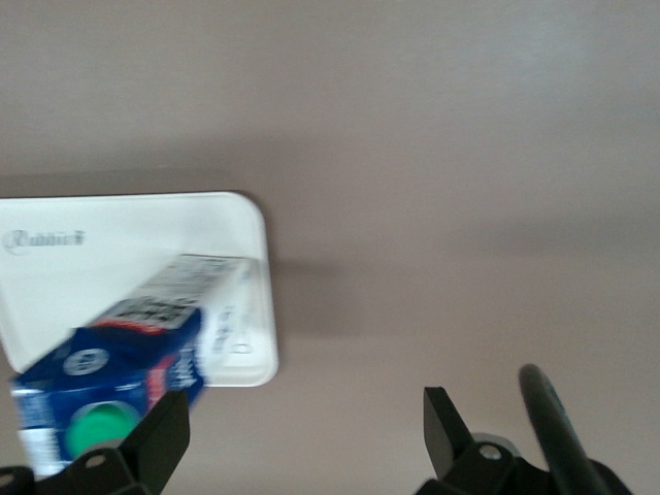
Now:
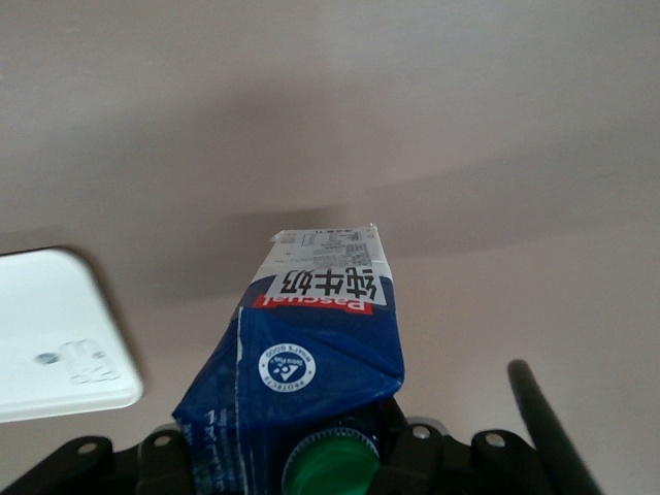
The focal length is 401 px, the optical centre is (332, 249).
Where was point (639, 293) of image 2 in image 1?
out of view
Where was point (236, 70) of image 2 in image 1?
[491, 20]
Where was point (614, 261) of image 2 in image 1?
out of view
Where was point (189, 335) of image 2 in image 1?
[344, 312]
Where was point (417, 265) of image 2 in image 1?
[618, 261]
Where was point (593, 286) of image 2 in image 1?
out of view
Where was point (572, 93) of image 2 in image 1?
out of view
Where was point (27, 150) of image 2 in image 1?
[236, 78]
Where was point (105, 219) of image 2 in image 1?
[296, 166]
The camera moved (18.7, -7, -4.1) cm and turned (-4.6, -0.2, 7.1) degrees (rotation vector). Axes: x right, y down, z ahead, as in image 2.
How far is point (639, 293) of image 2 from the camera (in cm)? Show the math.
Same point in image 1: out of view, so can't triangulate
Depth by eye ≈ 43.4 cm
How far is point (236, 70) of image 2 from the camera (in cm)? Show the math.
Same point in image 1: (491, 20)
Lens distortion: small
Without the rotation = (491, 20) rotated by (4.6, 0.2, -7.1) degrees = (468, -45)
Shift in x = 468 − 236 = 232 px
Pixels from centre = 468 − 332 = 136 px
Depth = (focal length × move right − pixels from centre × move ahead) ÷ shift = (401 × 18.7 − 136 × (-4.1)) ÷ 232 = (7498.7 − (-557.6)) ÷ 232 = 8056.3 ÷ 232 = 34.7 cm
